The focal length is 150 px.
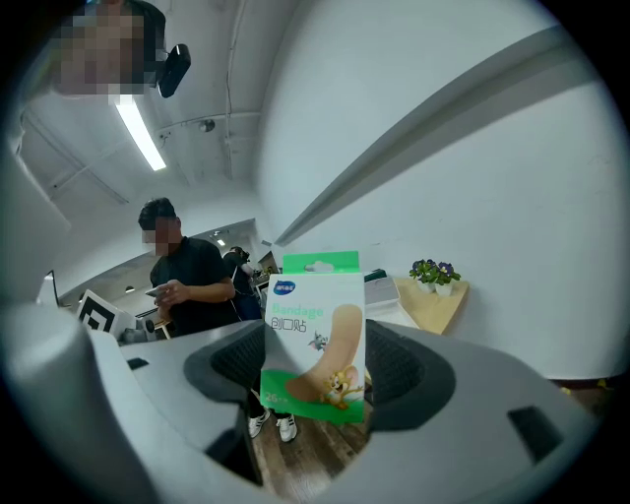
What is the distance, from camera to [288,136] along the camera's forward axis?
1.139m

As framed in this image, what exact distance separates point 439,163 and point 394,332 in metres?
0.782

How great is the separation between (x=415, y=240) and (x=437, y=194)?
0.887 ft

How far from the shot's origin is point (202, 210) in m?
2.323

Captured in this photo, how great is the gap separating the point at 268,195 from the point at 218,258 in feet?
5.639

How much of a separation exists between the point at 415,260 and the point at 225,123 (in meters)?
2.487

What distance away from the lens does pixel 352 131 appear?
63.8cm

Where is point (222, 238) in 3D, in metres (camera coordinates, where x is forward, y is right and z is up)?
(4.490, -3.093, 0.318)

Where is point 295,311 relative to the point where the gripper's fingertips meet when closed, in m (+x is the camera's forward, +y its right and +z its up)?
(-0.013, -0.006, 0.011)

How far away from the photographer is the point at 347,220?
1136 mm

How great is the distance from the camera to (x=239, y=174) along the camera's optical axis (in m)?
2.611

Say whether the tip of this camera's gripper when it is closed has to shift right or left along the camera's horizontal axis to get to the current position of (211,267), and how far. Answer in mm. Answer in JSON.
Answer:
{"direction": "left", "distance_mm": 512}

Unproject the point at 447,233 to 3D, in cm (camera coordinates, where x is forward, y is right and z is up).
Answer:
(56.5, 62.4, 6.8)

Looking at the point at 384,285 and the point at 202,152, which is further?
the point at 202,152

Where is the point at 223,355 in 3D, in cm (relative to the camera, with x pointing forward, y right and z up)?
(5.0, -4.0, -4.7)

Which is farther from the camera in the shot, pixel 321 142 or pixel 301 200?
pixel 301 200

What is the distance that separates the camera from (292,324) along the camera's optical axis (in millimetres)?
90

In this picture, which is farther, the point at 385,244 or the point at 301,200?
the point at 301,200

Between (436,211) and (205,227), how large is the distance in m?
3.095

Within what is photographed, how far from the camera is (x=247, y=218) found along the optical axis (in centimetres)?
266.1

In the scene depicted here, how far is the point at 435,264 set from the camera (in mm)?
521

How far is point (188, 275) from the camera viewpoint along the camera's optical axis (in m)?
0.562

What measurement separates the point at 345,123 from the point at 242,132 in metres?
1.849

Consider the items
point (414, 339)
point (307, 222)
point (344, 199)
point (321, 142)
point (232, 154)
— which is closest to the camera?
point (414, 339)

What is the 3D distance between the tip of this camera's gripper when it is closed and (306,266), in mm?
40

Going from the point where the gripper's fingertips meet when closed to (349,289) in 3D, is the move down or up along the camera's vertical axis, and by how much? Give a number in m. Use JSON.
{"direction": "up", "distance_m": 0.026}

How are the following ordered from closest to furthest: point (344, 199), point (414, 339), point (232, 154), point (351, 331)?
point (414, 339)
point (351, 331)
point (344, 199)
point (232, 154)
